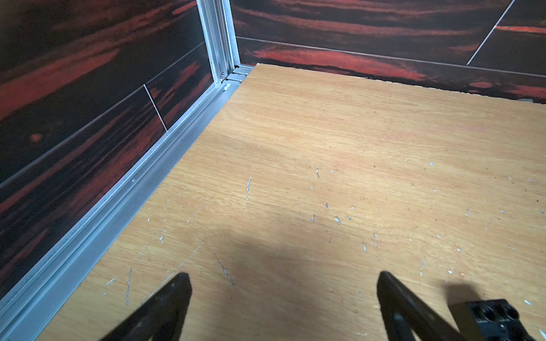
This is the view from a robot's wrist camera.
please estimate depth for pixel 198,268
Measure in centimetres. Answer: Approx. 16.7 centimetres
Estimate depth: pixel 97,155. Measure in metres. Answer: Approx. 0.238 metres
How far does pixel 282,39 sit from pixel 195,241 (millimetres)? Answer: Approx. 378 millimetres
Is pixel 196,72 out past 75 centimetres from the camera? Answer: No
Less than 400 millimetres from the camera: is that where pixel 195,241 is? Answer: Yes
